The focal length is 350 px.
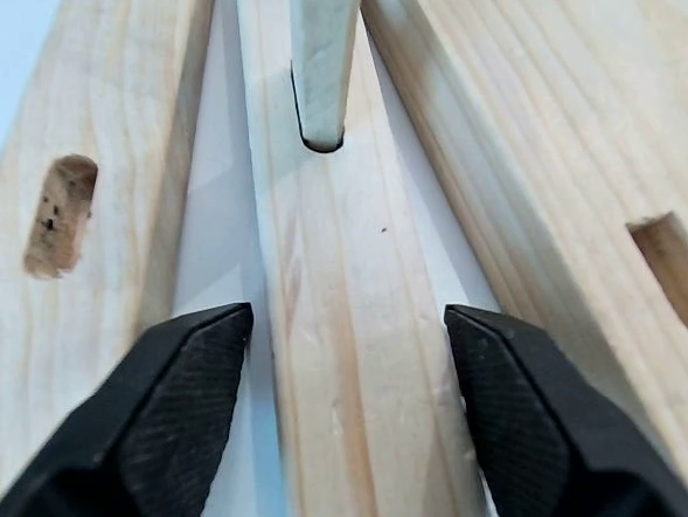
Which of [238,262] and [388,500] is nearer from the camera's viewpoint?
[388,500]

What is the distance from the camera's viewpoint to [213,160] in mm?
123

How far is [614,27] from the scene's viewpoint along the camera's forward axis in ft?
0.373

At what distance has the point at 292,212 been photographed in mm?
88

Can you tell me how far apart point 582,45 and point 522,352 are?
99mm

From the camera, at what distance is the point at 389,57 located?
14.1 cm

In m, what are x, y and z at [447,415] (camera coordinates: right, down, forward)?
(0.023, 0.034, 0.074)

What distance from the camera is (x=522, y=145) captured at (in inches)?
3.68

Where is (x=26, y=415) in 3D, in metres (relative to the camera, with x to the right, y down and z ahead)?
(-0.063, 0.031, 0.067)

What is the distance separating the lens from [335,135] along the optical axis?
9.2 centimetres

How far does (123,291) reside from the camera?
0.080 m

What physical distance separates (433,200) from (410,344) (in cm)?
6.2

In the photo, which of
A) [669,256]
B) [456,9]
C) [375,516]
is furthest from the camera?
[456,9]

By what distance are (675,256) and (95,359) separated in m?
0.134

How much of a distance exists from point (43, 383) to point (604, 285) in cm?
12.0

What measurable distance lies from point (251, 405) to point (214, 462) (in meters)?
0.019

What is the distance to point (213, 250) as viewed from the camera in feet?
0.361

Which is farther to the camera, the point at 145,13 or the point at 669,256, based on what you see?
the point at 145,13

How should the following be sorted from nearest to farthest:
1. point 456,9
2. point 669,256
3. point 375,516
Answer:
1. point 375,516
2. point 669,256
3. point 456,9

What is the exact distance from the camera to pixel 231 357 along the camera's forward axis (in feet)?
0.268

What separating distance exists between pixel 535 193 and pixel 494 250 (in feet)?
0.074

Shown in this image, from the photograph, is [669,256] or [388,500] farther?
[669,256]

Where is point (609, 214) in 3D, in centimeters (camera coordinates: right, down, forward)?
(6.3, -1.0, 8.5)
